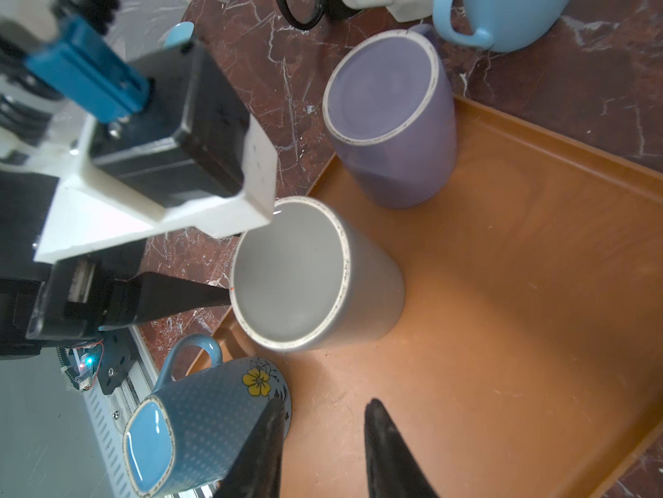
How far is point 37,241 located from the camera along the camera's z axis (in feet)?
0.335

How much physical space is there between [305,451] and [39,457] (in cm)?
46.7

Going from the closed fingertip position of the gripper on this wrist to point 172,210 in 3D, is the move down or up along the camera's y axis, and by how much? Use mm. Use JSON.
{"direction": "up", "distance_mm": 62}

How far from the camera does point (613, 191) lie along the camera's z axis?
18.8 cm

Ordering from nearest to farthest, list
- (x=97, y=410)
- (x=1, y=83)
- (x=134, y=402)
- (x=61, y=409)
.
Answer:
1. (x=1, y=83)
2. (x=134, y=402)
3. (x=97, y=410)
4. (x=61, y=409)

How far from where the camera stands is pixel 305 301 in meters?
0.140

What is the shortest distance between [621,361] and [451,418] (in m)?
0.103

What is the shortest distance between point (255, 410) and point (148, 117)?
0.206m

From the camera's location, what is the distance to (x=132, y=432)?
18.1 cm

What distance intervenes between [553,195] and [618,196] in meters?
0.033

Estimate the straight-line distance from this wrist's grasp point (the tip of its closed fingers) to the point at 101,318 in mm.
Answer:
104

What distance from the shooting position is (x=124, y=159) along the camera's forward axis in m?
0.066

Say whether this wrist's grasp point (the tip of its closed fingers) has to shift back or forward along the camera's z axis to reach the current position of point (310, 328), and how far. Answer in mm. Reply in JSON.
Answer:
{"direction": "forward", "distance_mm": 38}

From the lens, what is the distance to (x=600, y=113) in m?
0.202

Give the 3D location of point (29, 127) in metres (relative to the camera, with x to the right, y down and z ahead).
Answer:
(-0.080, -0.030, 0.071)

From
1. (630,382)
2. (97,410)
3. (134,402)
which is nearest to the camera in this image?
(630,382)

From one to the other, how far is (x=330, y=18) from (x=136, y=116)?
34.7cm

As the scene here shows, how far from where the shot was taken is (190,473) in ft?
0.565

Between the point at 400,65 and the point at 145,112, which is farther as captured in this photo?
the point at 400,65

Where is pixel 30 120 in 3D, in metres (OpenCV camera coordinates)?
(-0.078, -0.031, 0.070)

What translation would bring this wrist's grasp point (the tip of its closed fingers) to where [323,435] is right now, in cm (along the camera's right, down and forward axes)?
(-0.2, 9.5, 13.9)

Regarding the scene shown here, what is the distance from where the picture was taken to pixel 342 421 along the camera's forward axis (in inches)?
9.01

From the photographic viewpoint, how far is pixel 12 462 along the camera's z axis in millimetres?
430

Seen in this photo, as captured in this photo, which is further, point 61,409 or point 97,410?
point 61,409

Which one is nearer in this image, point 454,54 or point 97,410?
point 454,54

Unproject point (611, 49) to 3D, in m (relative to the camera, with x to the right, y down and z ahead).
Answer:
(0.197, -0.132, 0.207)

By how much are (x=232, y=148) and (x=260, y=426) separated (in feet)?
0.238
